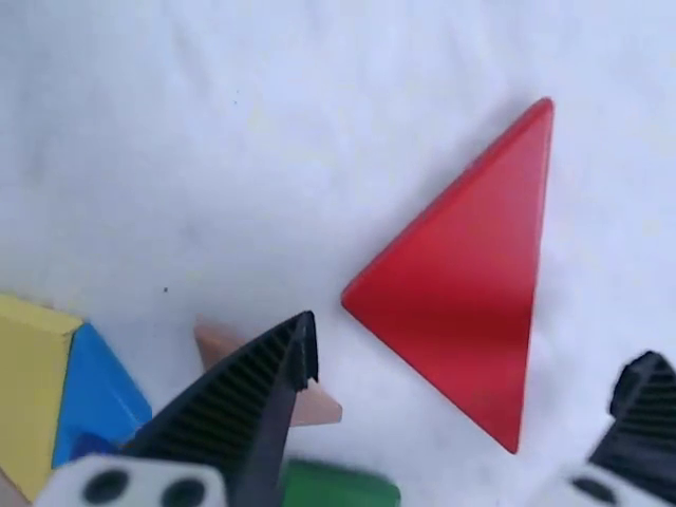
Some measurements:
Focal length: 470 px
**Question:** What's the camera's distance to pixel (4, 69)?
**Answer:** 11.5 centimeters.

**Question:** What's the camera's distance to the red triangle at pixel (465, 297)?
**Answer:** 11.5 centimeters.

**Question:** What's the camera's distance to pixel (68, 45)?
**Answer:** 11.3 centimeters.

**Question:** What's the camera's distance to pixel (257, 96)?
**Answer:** 11.3 centimeters.

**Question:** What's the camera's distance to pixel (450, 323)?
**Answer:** 11.8 centimeters.

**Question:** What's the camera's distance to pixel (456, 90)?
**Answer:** 11.0 centimeters.

